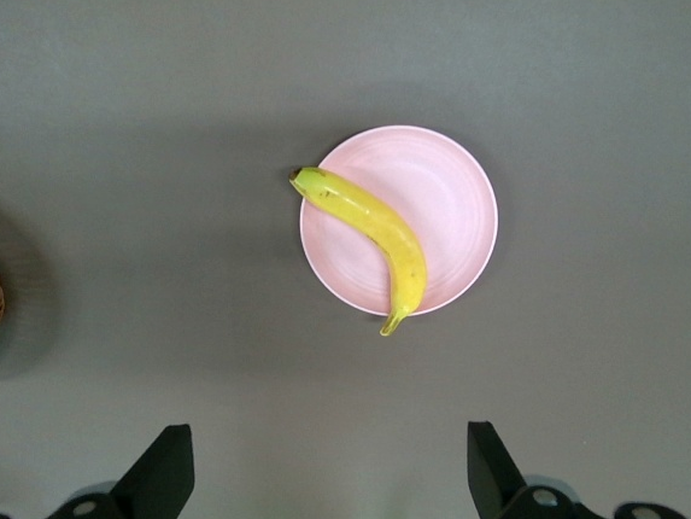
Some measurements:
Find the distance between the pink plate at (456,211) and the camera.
Its depth is about 47.2 centimetres.
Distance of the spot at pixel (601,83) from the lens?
Estimated at 42.8 centimetres.
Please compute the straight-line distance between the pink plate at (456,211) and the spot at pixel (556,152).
Around 11.3 centimetres, point to point.
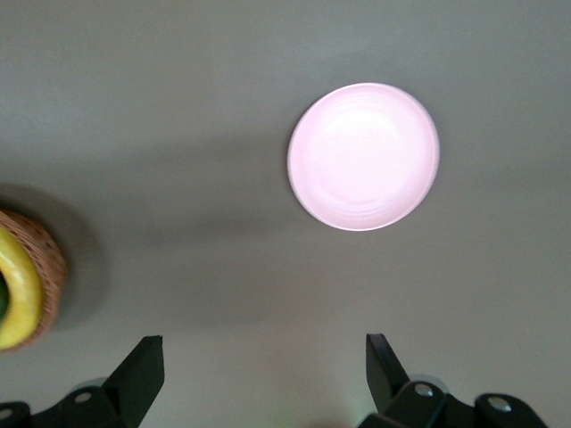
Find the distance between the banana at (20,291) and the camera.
Its depth is about 46.0 centimetres.
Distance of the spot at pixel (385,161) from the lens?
Estimated at 47.5 centimetres.
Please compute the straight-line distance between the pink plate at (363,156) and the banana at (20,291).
Around 49.9 centimetres, point to point.
